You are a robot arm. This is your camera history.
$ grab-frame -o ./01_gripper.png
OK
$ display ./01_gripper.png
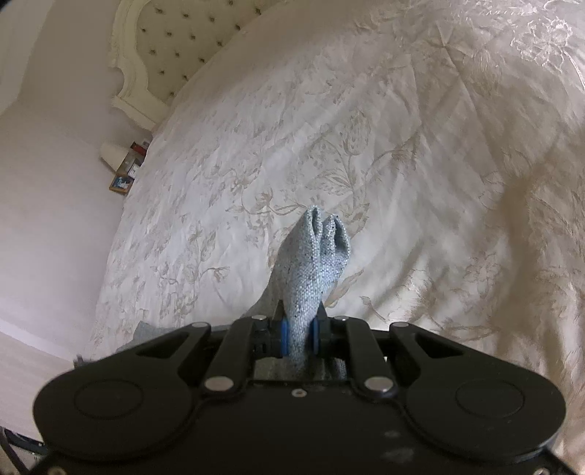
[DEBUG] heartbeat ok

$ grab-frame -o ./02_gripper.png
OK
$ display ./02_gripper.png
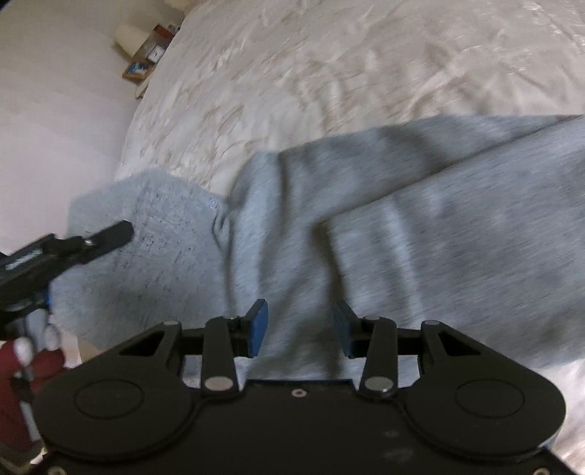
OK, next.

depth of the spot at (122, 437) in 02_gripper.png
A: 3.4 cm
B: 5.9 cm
A
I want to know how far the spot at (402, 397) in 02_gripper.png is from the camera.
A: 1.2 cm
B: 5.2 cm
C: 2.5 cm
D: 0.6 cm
B
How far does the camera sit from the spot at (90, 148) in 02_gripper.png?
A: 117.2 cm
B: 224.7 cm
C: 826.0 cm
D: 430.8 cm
A
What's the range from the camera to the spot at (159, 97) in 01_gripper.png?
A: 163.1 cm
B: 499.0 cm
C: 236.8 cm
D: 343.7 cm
A
